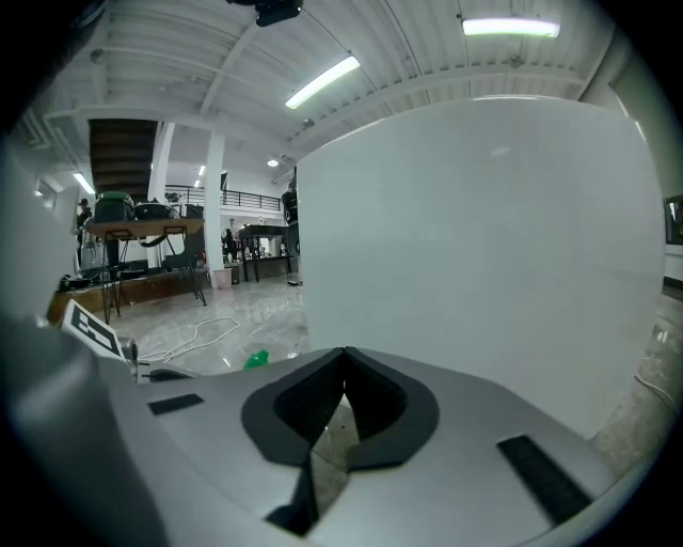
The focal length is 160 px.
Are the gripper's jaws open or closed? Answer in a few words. Closed or nearly closed at the tips
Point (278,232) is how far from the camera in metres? 2.53
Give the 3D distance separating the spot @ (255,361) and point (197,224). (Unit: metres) 1.55
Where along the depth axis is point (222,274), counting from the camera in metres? 1.93
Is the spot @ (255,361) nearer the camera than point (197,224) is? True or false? True.
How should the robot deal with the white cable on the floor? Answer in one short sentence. Steer around the cable so that it doesn't snag or get pulled.
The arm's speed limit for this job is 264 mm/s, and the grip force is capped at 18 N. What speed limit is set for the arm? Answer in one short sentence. The arm's speed limit is 264 mm/s.
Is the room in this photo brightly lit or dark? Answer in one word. Bright
